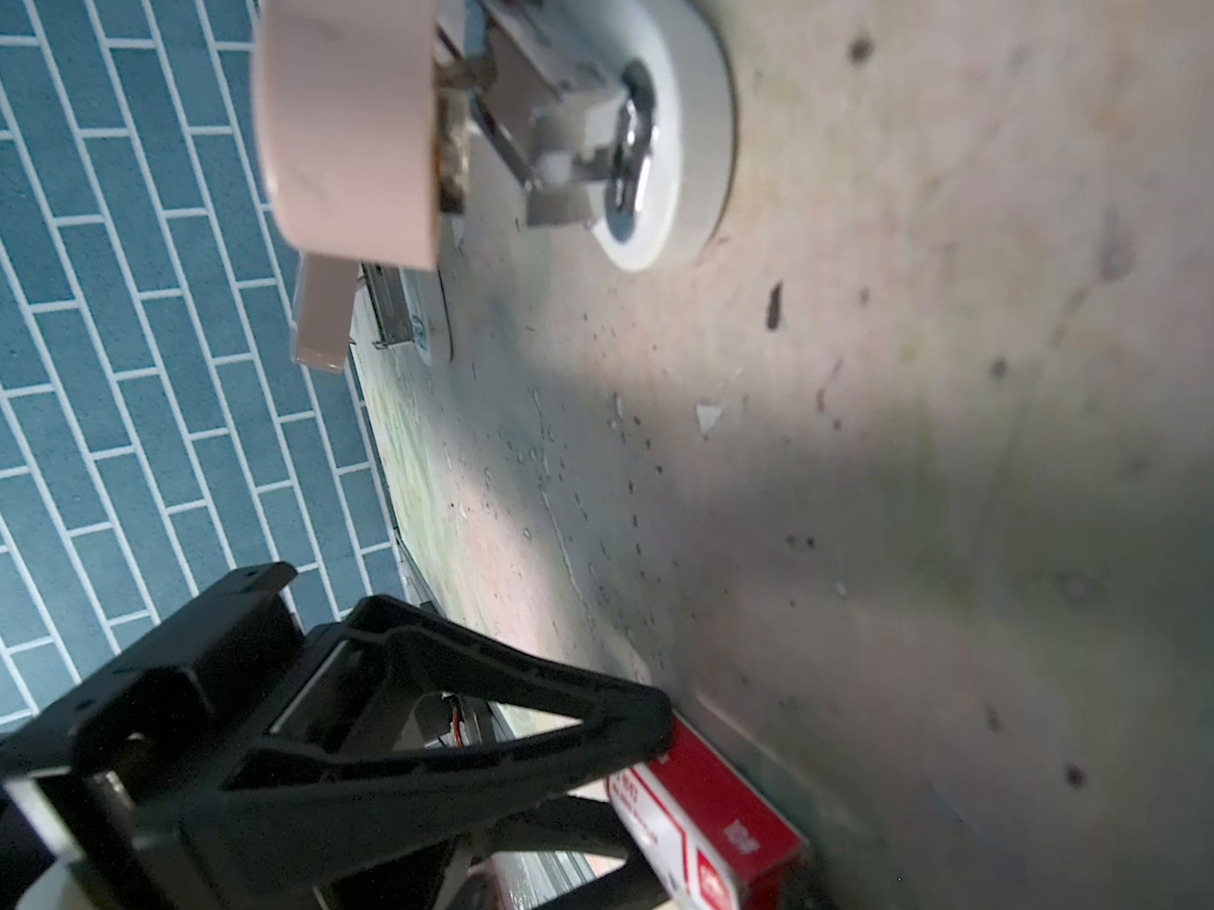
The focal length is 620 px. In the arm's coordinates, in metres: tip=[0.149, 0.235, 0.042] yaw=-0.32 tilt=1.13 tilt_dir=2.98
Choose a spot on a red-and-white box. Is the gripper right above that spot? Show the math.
Red-and-white box: pixel (720, 850)
Where the gripper would land: (778, 821)
Error right in the image ≈ 0.002 m
Error up in the image ≈ 0.006 m, ignoring height (the point only appears below the landing spot because of the viewpoint)
Image right, in the arm's axes = (cos(yaw), sin(yaw)) = (cos(-0.32), sin(-0.32)) = (0.949, -0.315)
Image up, in the arm's axes = (-sin(yaw), cos(yaw)) = (0.315, 0.949)
Move = error right × image right + error up × image up = 0.002 × (0.949, -0.315) + 0.006 × (0.315, 0.949) = (0.004, 0.005) m
New position = tip + move = (0.149, 0.235) + (0.004, 0.005) = (0.153, 0.240) m
Length of the move = √(0.004² + 0.005²) = 0.006 m
Lined up (within 0.02 m)? 0.006 < 0.02, so yes
